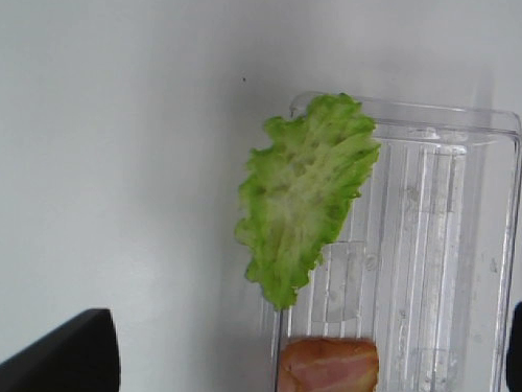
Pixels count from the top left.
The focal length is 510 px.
Operator: What's the approach-axis offset to the lettuce leaf from the fingertips?
Robot: ~14.7 centimetres
